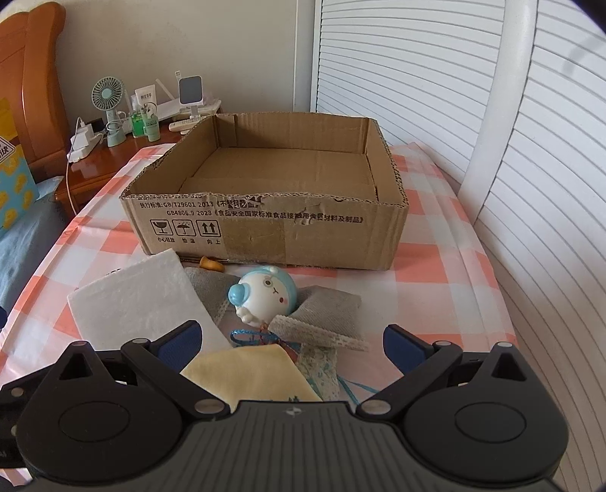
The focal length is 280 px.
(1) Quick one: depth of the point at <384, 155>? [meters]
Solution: 0.286 meters
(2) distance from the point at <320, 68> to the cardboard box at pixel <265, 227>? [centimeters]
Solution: 84.9 centimeters
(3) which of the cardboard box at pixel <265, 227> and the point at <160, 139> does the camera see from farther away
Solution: the point at <160, 139>
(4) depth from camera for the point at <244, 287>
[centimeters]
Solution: 19.9 centimeters
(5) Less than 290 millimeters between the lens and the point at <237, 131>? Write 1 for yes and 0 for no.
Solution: 0
